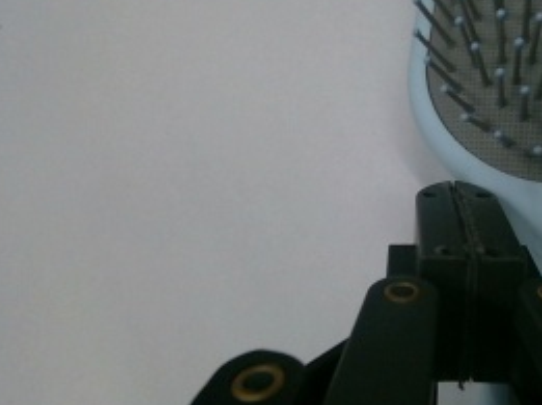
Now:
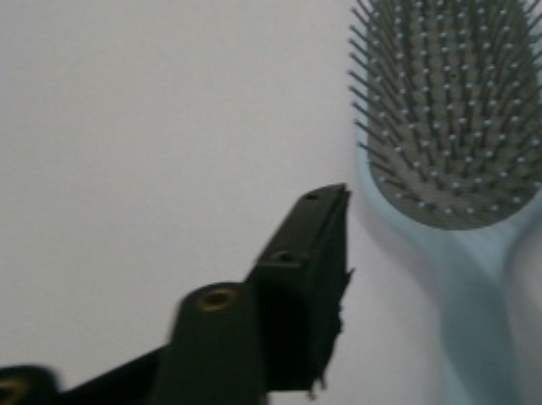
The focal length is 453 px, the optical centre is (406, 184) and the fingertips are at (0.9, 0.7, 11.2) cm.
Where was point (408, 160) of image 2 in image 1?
[484, 71]
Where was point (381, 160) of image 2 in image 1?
[445, 67]
